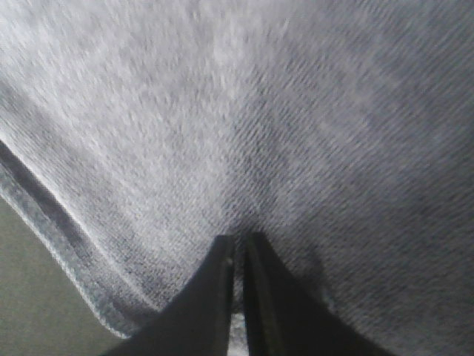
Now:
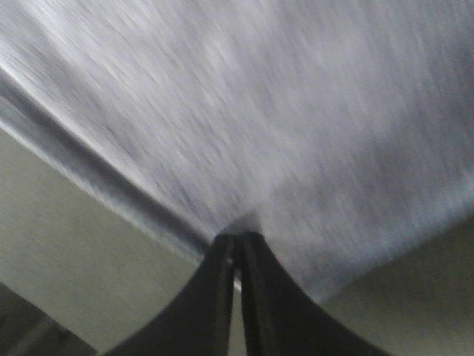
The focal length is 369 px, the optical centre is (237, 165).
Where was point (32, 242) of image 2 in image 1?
out of view
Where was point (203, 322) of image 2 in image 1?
on the gripper
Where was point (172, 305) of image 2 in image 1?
on the gripper
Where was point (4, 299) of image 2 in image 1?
out of view
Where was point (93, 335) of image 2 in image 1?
out of view
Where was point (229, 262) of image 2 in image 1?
on the gripper
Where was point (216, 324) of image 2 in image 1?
on the gripper
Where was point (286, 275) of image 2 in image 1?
on the gripper
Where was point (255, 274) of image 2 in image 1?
on the gripper
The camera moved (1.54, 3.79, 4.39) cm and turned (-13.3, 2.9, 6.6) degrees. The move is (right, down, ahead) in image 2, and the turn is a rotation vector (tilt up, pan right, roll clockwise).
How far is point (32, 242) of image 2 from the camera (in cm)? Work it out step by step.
In image 1: out of view, so can't triangulate
Estimated depth ~ 15.5 cm
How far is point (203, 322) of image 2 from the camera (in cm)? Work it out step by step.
In image 1: it moves with the camera, so can't triangulate
Estimated depth ~ 6.9 cm
